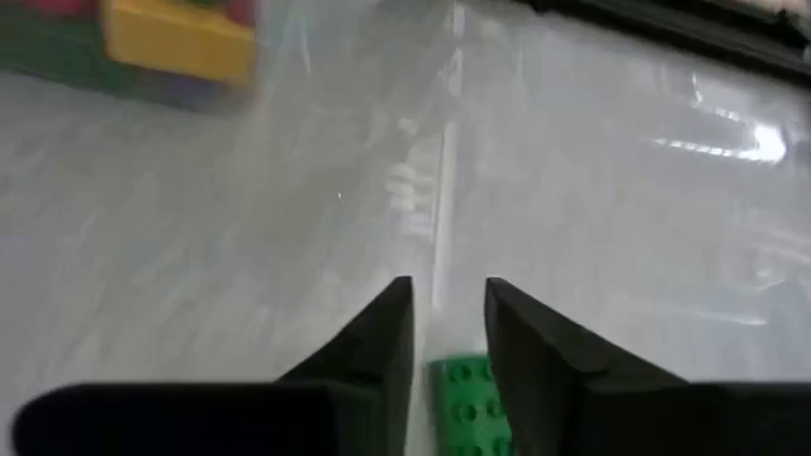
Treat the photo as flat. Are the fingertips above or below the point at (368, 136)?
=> below
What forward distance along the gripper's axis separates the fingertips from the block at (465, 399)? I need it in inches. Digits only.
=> 2.1
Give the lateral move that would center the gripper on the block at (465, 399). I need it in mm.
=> 17 right
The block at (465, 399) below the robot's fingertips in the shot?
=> yes
